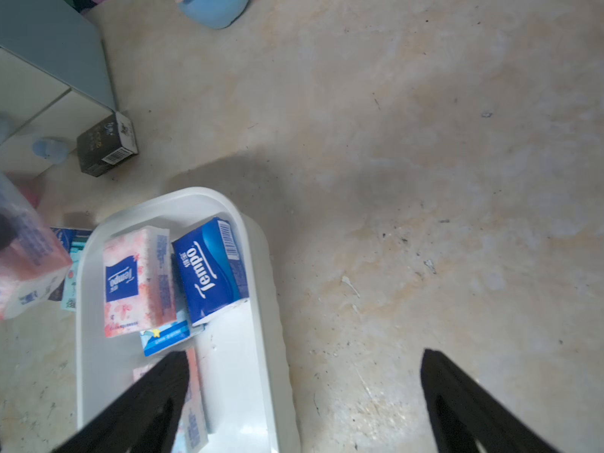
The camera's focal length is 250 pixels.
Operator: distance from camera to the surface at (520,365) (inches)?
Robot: 7.1
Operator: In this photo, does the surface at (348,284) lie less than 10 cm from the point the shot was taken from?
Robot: No
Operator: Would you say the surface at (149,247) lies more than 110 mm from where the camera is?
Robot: Yes
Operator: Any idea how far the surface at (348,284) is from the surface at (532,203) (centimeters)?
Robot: 14.5
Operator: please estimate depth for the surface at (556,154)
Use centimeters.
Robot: 19.0
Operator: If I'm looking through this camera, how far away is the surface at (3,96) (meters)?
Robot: 0.235
